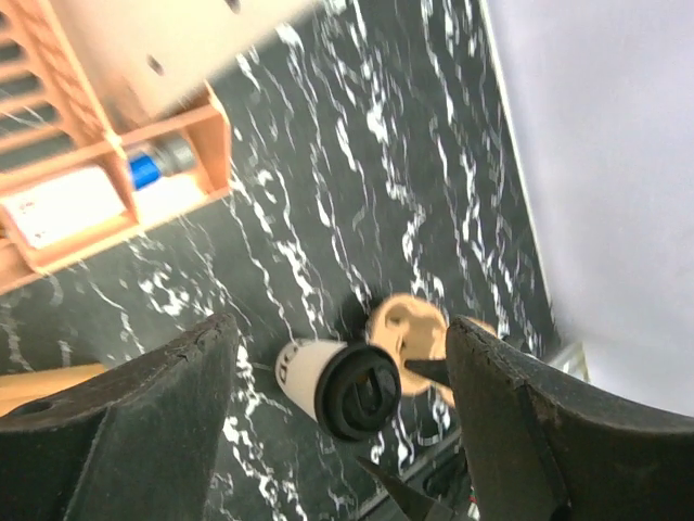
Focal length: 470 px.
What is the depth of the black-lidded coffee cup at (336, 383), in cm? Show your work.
Actual size: about 7.8 cm
Endpoints: (309, 415), (370, 345)
Apparent size = sqrt((370 - 309)^2 + (415 - 345)^2) = 93 px
Depth = focal length * actual size / apparent size = 470 * 7.8 / 93 = 39.4 cm
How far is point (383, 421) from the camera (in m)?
0.41
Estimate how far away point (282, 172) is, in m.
0.48
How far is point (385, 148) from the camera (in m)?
0.56
